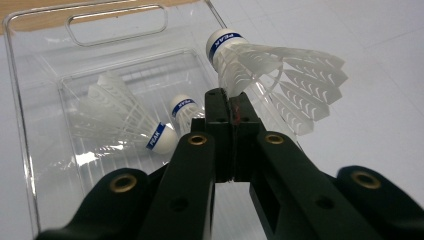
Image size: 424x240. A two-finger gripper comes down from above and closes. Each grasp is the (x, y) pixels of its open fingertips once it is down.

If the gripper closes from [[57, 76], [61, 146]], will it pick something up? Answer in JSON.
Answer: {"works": false, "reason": "misses"}

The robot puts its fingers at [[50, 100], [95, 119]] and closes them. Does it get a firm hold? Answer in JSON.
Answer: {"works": false, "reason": "misses"}

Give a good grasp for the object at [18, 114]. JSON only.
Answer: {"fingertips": [[18, 144], [19, 73]]}

